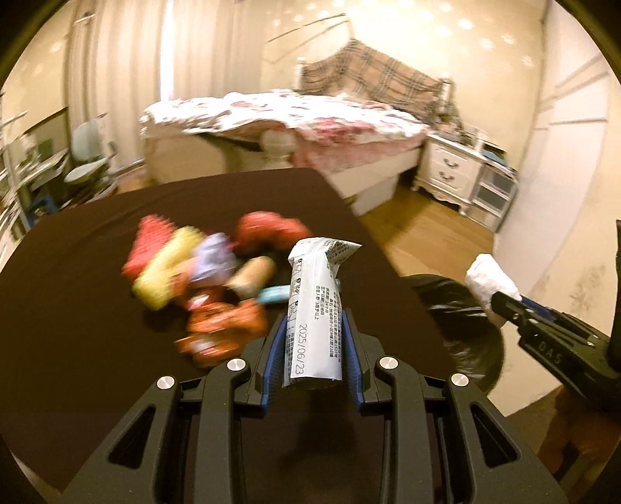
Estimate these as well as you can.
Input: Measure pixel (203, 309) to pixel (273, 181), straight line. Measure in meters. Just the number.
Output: 0.30
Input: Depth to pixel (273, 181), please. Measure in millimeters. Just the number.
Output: 403
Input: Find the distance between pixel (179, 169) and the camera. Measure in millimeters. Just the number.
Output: 1193
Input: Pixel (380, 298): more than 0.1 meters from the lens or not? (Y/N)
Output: Y
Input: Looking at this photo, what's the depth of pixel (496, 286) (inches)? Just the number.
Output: 6
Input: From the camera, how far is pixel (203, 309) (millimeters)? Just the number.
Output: 163
